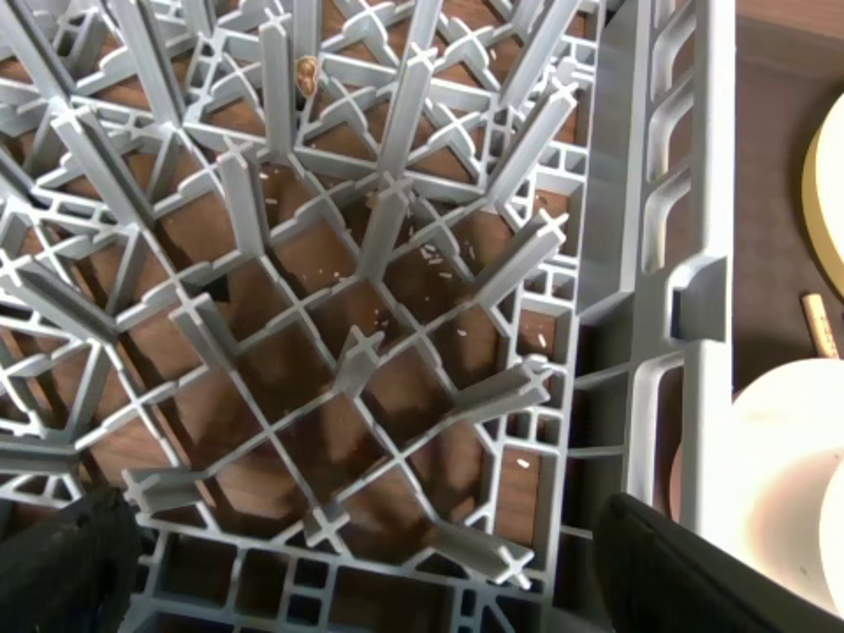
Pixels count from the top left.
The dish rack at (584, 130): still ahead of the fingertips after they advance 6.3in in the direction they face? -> Yes
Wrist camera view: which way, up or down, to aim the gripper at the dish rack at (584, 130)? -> Up
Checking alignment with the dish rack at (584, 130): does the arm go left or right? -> Right
